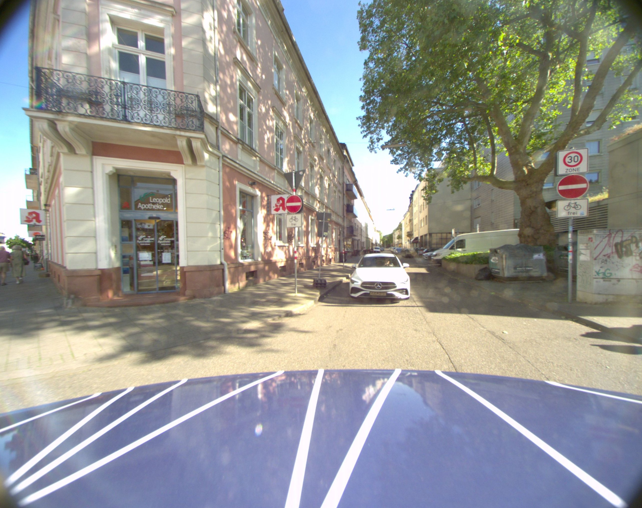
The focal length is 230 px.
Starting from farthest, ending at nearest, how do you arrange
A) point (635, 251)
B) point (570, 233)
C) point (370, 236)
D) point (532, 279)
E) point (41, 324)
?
1. point (370, 236)
2. point (570, 233)
3. point (532, 279)
4. point (635, 251)
5. point (41, 324)

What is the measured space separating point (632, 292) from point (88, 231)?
13.0 m

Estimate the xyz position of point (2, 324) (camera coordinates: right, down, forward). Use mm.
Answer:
(-7041, 1550, 5030)

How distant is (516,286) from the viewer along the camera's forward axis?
9559 millimetres

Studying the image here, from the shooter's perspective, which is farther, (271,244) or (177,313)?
(271,244)

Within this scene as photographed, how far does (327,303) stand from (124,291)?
6338 millimetres

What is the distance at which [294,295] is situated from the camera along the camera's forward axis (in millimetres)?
7941

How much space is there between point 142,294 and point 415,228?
53.6 metres

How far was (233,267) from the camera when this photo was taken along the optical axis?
7.58m

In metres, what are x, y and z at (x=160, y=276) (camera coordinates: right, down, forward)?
(-6.30, 0.87, 8.93)

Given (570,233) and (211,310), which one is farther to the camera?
(570,233)

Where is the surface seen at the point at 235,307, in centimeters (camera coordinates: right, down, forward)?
(-236, 146, 625)

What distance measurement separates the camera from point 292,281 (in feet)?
34.4

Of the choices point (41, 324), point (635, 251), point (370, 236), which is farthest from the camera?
point (370, 236)

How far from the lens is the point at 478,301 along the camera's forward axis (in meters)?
7.82

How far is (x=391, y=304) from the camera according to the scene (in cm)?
658

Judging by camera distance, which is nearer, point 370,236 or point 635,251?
point 635,251

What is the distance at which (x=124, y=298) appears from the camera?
6.45 meters

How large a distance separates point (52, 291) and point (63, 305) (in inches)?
168

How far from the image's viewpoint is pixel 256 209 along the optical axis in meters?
9.08

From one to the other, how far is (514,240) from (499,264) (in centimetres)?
940

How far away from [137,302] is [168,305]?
4.05ft

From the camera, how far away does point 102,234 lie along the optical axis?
5.75 m
